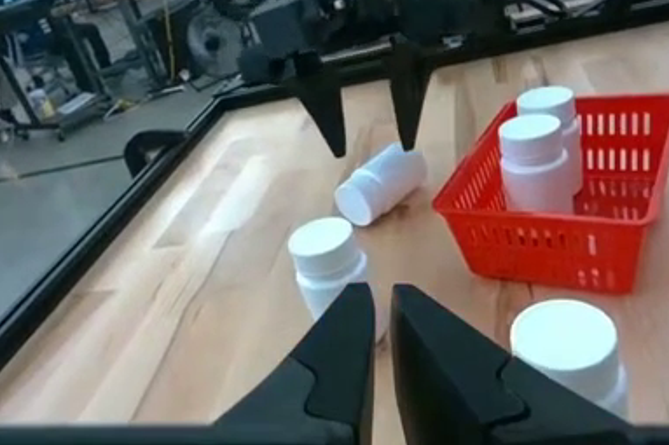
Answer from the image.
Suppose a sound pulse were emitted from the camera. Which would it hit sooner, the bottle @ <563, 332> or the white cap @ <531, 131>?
The bottle
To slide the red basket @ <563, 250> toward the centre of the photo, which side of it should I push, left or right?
Right
